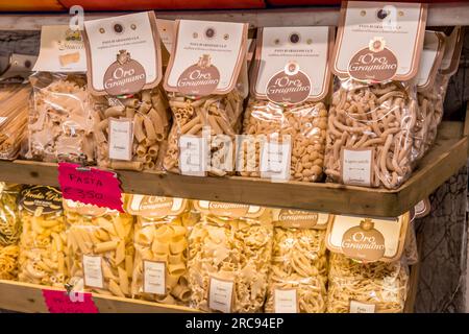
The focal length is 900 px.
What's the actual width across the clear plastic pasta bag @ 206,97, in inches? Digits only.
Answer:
5.2
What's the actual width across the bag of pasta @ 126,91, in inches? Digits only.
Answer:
4.8
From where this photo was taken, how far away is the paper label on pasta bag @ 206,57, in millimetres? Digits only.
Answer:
1584
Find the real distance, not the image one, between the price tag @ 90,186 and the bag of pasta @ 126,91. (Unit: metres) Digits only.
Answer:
0.199
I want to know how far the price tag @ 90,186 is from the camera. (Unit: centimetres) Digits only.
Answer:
167.7
